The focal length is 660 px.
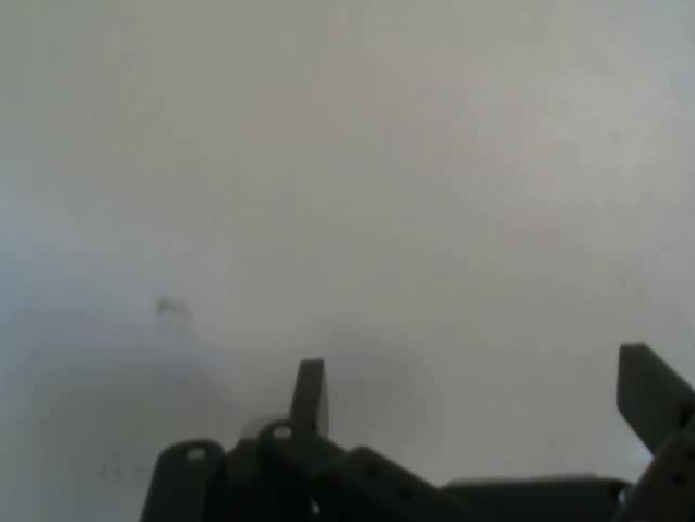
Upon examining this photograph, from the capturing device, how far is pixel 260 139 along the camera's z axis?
0.980ft

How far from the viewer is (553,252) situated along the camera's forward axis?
0.313 meters

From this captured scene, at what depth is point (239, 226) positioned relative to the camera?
0.987ft

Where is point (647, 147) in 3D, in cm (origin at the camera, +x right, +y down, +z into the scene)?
(14.0, -5.3, 31.2)

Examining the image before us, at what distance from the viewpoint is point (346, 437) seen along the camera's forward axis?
311 millimetres

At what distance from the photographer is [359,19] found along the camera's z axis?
0.298m

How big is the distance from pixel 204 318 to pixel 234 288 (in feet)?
0.062

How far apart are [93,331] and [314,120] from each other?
0.138 metres

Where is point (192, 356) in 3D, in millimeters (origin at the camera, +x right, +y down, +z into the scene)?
(-71, 44, 303)

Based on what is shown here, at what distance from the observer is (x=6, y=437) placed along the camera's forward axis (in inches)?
11.85

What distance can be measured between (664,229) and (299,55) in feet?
0.621

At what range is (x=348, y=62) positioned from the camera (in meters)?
0.300

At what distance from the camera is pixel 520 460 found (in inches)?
12.55

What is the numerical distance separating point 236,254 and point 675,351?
0.703 feet

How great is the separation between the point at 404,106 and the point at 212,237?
10.6 centimetres

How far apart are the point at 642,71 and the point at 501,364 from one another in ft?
0.496

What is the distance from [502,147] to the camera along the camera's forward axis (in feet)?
1.010

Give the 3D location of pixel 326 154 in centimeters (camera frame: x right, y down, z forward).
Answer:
(-0.9, -4.9, 30.2)
